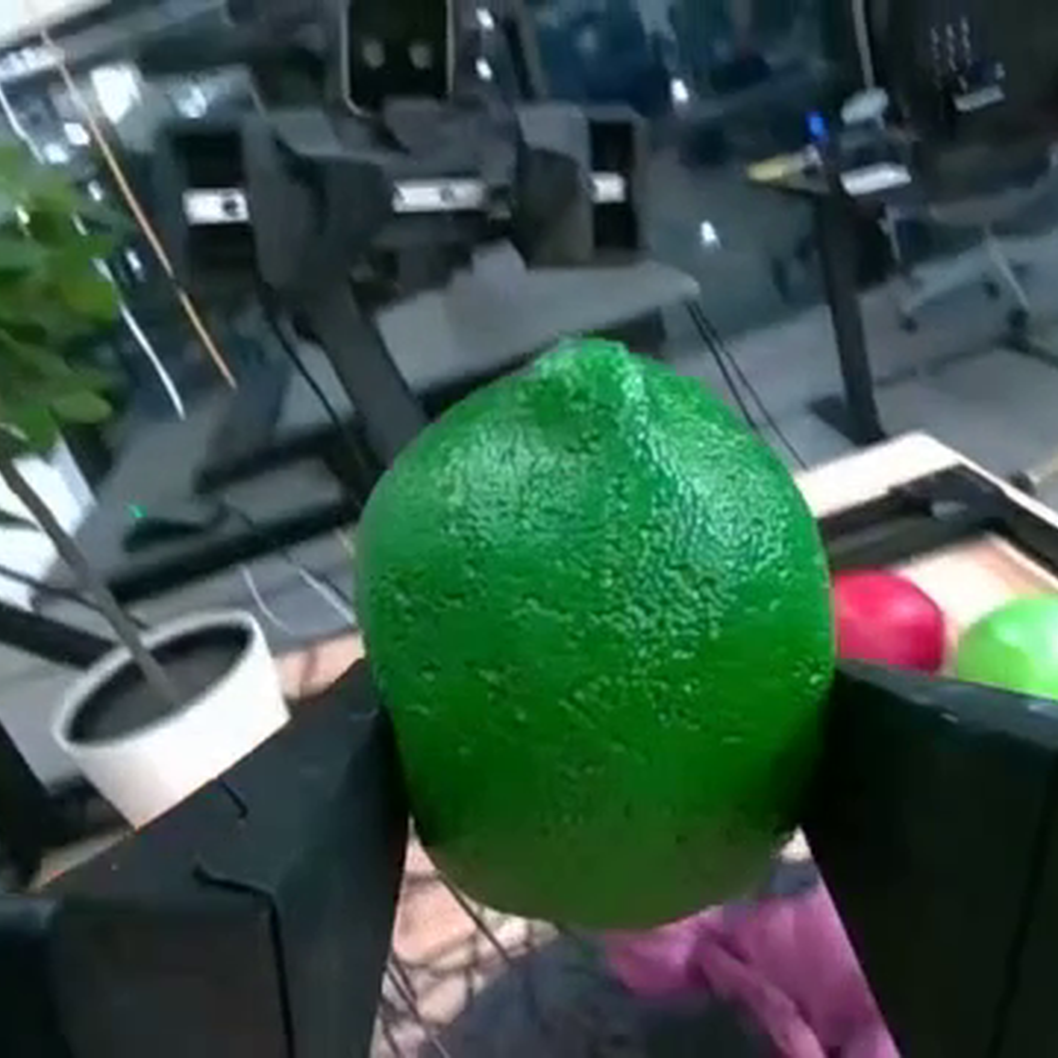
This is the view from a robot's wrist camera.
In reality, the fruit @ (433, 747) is 4 cm wide.
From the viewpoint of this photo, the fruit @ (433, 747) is 9 cm away.
